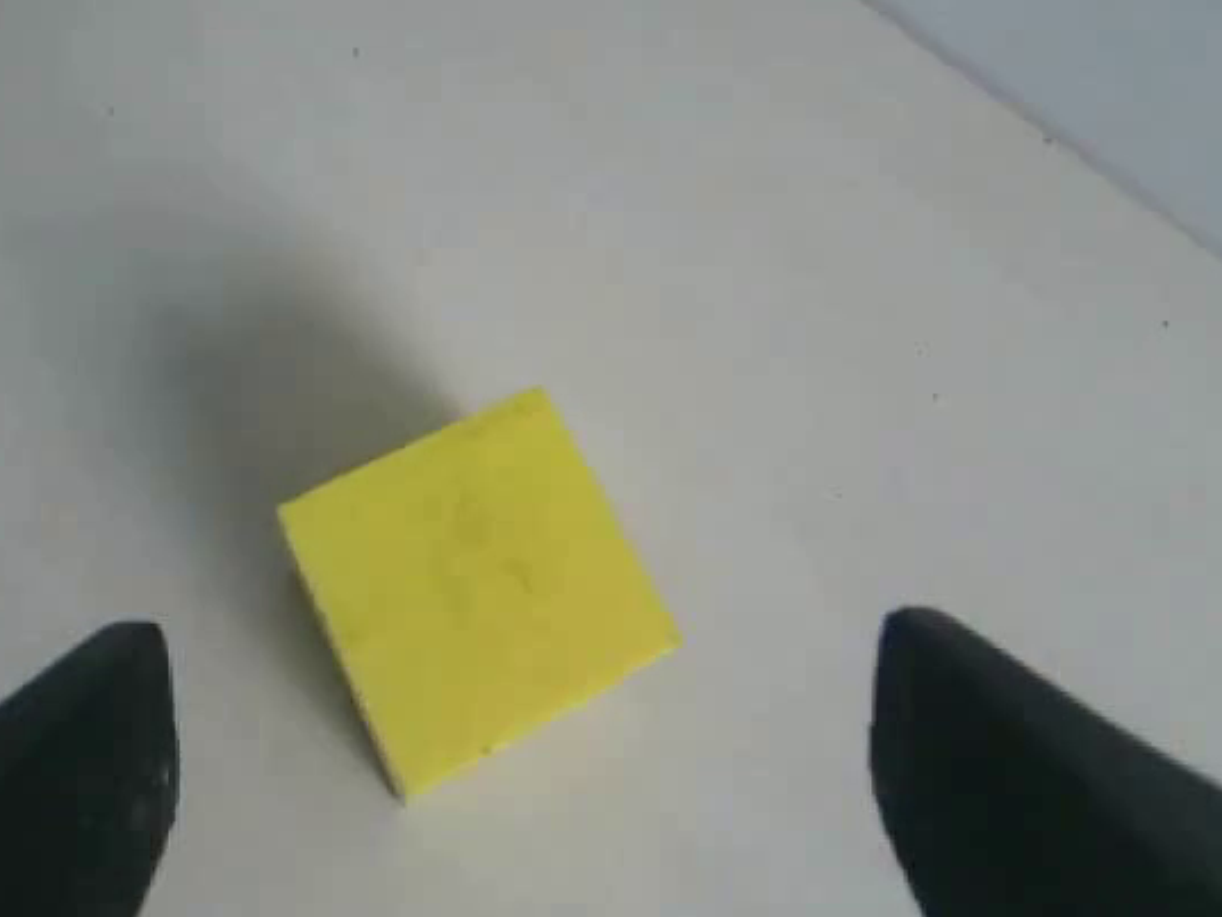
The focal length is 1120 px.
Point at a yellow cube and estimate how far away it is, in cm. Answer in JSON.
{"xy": [481, 588], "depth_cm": 20.9}
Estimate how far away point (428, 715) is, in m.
0.202
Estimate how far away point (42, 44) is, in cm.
31.7
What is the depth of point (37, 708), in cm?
9.6
